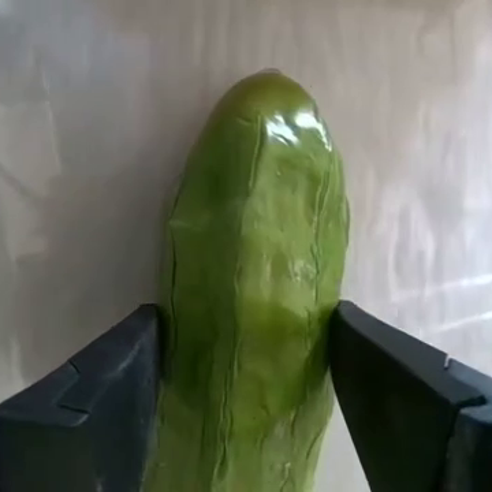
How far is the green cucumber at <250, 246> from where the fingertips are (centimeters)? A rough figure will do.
Roughly 3 cm.
